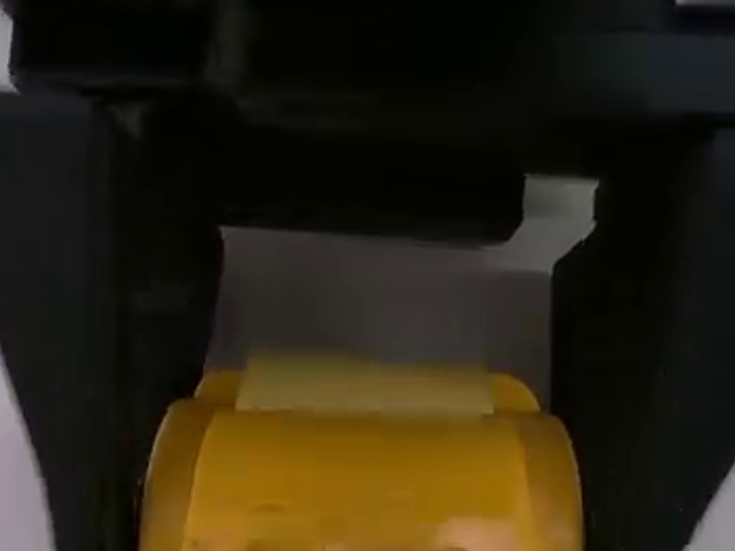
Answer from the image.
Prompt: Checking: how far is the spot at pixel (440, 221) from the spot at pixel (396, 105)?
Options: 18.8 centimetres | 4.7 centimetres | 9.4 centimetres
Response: 4.7 centimetres

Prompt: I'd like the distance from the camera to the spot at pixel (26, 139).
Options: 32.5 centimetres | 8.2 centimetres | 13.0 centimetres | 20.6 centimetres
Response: 8.2 centimetres

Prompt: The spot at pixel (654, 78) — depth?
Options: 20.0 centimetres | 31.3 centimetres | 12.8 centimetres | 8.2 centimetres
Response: 8.2 centimetres

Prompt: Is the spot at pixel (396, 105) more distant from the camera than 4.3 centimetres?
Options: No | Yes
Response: Yes

